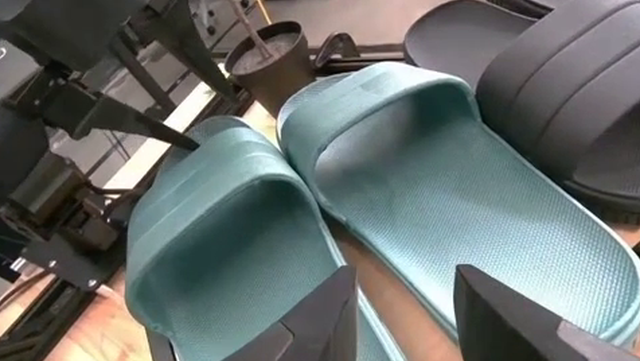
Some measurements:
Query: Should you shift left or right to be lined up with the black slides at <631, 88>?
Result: right
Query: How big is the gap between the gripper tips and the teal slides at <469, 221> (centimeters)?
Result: ~10.8cm
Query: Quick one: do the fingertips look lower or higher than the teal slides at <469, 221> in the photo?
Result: lower
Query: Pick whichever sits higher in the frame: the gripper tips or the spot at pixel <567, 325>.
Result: the gripper tips
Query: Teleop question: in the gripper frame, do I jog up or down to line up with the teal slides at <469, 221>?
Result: down
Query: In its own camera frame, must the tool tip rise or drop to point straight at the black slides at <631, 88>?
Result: up
